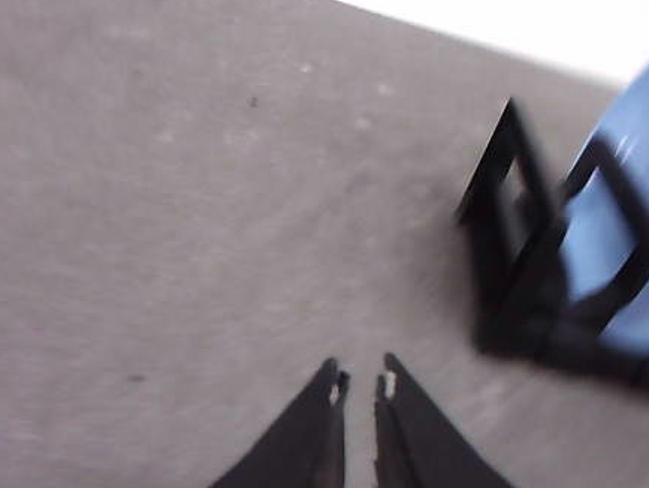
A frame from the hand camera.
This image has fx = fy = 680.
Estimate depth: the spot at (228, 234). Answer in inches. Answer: 12.9 inches
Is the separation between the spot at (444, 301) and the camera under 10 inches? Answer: nope
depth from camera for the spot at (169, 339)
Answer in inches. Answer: 10.6 inches
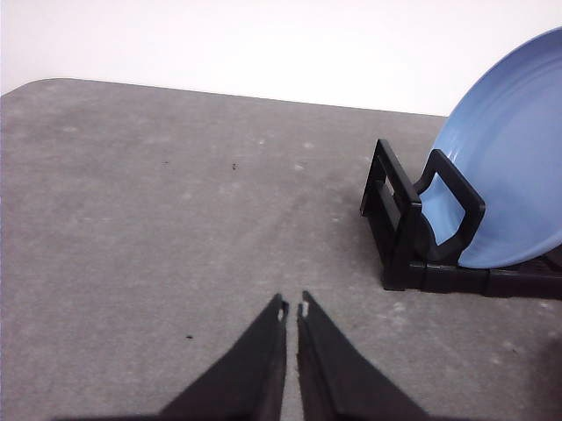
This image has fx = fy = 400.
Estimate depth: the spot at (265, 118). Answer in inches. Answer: 24.8 inches
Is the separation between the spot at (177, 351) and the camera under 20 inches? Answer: yep
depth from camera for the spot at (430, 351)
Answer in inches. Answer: 10.6 inches
